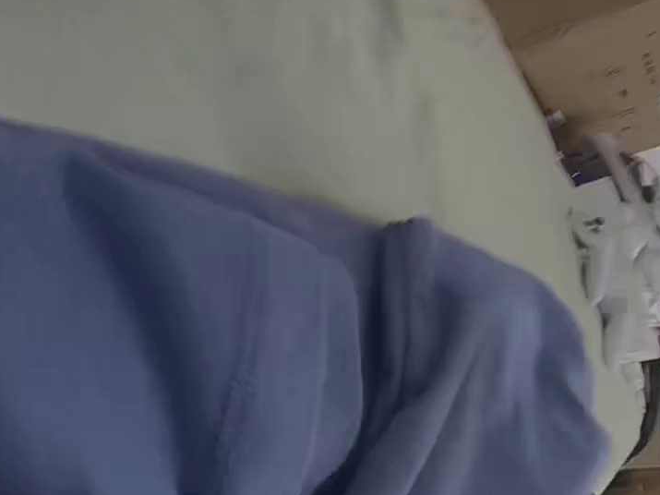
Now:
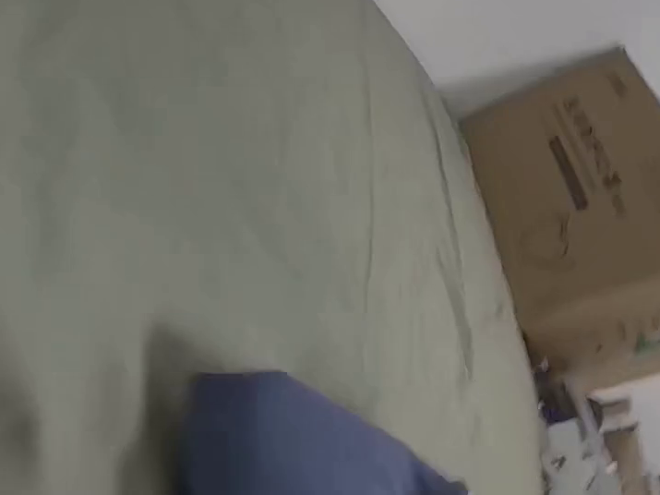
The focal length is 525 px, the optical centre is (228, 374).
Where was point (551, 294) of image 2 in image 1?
[548, 19]
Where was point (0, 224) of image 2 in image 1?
out of view
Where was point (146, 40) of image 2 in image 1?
out of view
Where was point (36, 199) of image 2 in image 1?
out of view
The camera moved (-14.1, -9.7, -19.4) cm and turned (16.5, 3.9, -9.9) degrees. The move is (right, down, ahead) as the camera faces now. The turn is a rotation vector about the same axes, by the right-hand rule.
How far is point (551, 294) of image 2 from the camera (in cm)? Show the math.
In image 1: (548, 19)
Lens distortion: too large to triangulate
Estimated depth ≈ 90.7 cm
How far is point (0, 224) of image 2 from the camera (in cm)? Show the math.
In image 1: out of view, so can't triangulate
Estimated depth ≈ 16.0 cm
